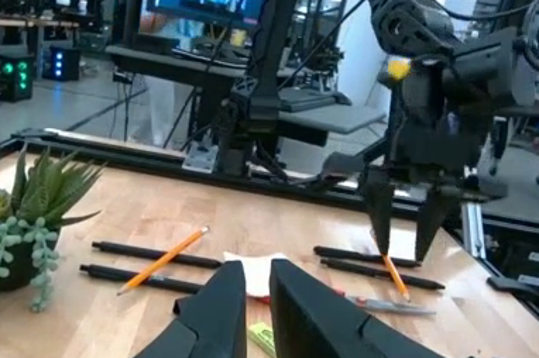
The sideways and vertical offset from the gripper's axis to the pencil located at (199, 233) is 2.5 centimeters left and 17.5 centimeters down.
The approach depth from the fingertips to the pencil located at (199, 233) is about 40.4 centimeters.
